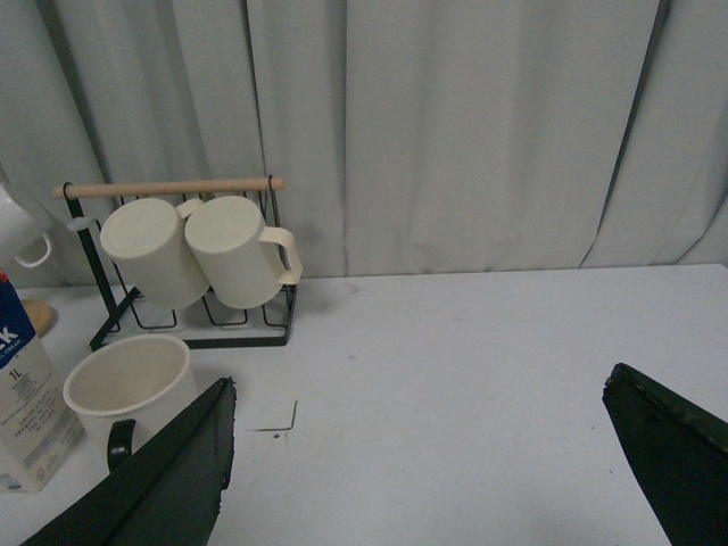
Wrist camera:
1. Where does the milk at <39, 427> sit laterally compared with the fingertips? [cm] Round it.
left 27cm
2. How much more forward travel do the fingers need to be level with the milk at <39, 427>? [cm] Round it.
18cm
3. The cup at <233, 245> left of the gripper?
yes
4. How far does the hand need to go straight ahead to be even with the cup at <233, 245>? [cm] Round it.
30cm
5. Along the gripper frame's vertical axis, how far is the milk at <39, 427> from where the gripper points? [cm] Round it.
down 22cm
